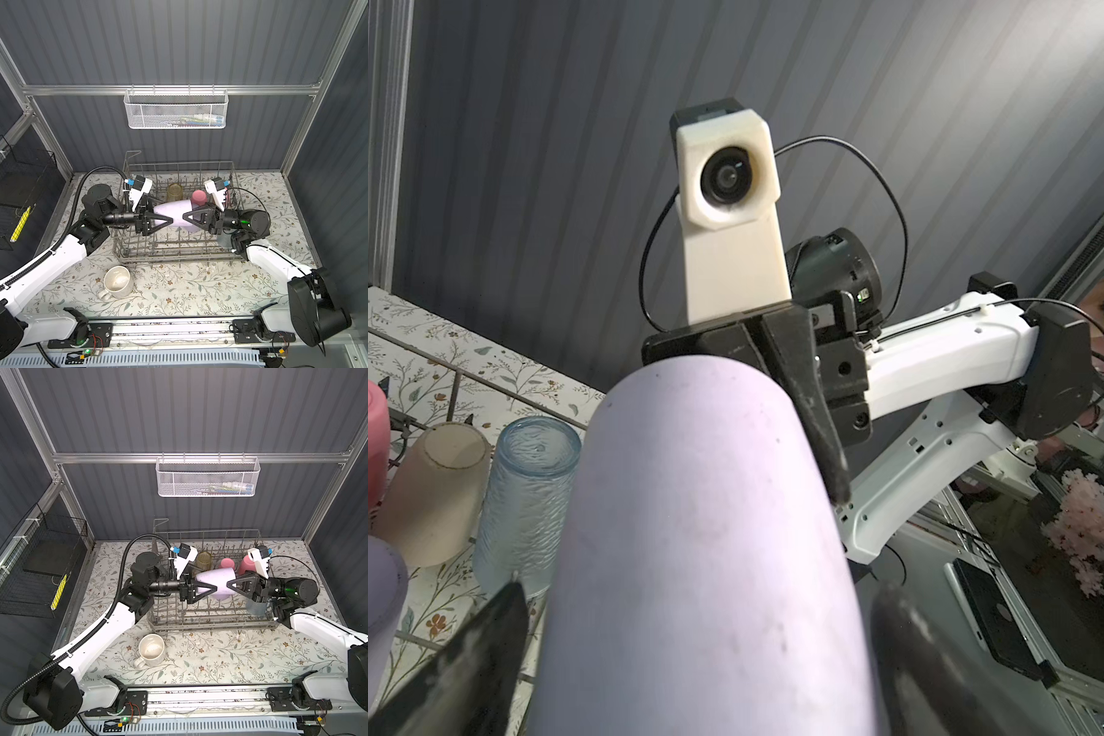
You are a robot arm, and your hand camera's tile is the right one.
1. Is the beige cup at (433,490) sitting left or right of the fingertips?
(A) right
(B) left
B
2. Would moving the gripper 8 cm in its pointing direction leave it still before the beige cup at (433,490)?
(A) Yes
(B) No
A
